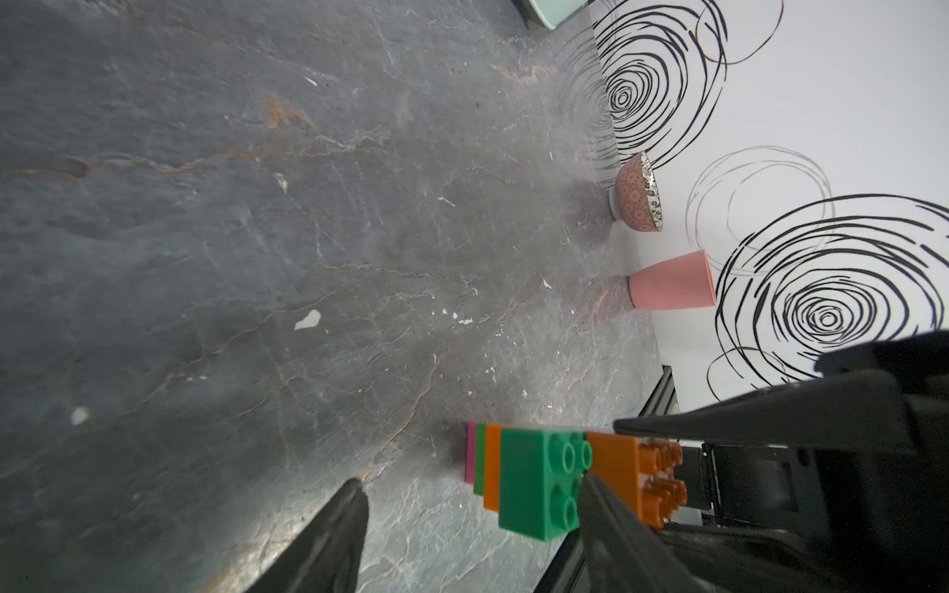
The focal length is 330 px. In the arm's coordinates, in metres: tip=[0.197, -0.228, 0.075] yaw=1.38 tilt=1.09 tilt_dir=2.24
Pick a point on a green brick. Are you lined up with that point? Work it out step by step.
Green brick: pixel (545, 458)
Going straight down, the gripper lands at: (342, 460)
Gap right in the picture ≈ 0.032 m
Gap up in the picture ≈ 0.004 m
Picture right, in the arm's axes = (cos(yaw), sin(yaw)) = (cos(1.38), sin(1.38)) = (0.190, 0.982)
Picture up, in the arm's axes = (-sin(yaw), cos(yaw)) = (-0.982, 0.190)
Move = gap right × picture right + gap up × picture up = 0.032 × (0.190, 0.982) + 0.004 × (-0.982, 0.190) = (0.002, 0.032) m
Target = tip + move = (0.197, -0.228) + (0.002, 0.032) = (0.199, -0.196) m
Length of the move = √(0.002² + 0.032²) = 0.032 m
Lined up (within 0.02 m)? 0.032 ≥ 0.02, so no
